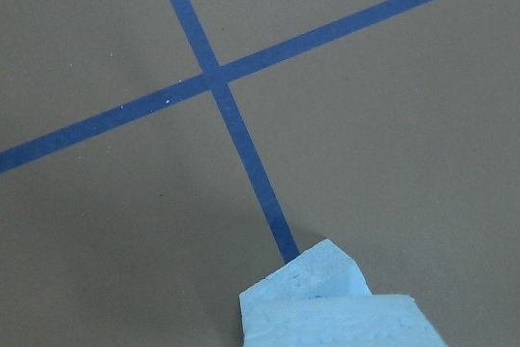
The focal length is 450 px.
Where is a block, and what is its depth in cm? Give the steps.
Location: (378, 334)
Endpoints: (245, 334), (437, 334)
Size in pixels = 437 - 245 = 192 px
Actual size ≈ 6.7 cm
Depth = focal length × actual size / size in pixels = 450 × 6.7 / 192 = 15.7 cm
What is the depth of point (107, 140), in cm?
24.0
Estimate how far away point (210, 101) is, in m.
0.25
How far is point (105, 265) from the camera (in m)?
0.24
